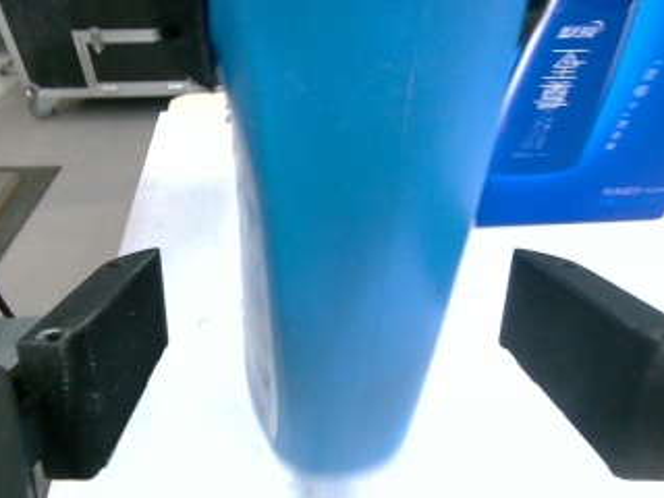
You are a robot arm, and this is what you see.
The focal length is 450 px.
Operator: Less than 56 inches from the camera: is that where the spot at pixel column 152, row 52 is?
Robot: No
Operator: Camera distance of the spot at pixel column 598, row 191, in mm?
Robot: Close to 319 millimetres.
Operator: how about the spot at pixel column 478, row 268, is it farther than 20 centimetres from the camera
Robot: Yes
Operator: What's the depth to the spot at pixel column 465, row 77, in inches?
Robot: Looks like 2.8 inches.
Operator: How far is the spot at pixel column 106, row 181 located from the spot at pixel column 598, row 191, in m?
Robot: 1.570 metres or so.
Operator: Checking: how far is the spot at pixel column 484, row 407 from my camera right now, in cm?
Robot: Roughly 22.3 centimetres.
